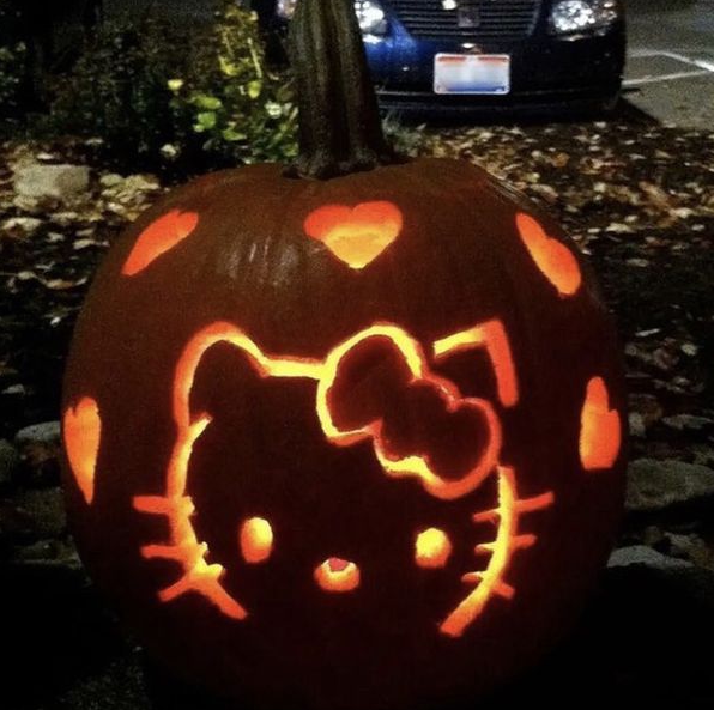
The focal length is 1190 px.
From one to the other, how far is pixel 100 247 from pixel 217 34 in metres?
1.84

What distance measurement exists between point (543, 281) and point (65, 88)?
18.7 feet

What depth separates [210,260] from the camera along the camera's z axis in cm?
173

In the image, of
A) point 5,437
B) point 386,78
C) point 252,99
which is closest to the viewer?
point 5,437

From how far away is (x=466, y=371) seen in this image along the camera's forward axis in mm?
1677

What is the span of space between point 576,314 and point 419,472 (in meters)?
0.36

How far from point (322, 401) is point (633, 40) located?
12.9 metres

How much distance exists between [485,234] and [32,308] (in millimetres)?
3039

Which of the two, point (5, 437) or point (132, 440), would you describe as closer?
point (132, 440)

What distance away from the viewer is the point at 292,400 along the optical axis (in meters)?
1.65

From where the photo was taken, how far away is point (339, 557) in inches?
66.2

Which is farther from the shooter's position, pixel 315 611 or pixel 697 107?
pixel 697 107

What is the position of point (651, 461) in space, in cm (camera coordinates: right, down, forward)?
(75, 27, 304)

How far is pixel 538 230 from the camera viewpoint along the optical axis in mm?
1853

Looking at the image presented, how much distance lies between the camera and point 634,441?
11.0ft

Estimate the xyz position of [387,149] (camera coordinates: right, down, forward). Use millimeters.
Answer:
(49, -328, 1905)

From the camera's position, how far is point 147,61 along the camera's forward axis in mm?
6534

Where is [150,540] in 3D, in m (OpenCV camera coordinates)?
(-0.30, 0.27, 1.74)

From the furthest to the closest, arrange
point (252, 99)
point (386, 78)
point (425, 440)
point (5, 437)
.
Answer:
point (386, 78)
point (252, 99)
point (5, 437)
point (425, 440)

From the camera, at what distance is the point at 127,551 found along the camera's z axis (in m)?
1.77

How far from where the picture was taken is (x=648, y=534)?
9.16 feet

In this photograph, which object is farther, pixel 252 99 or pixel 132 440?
pixel 252 99

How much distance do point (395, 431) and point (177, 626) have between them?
45 cm
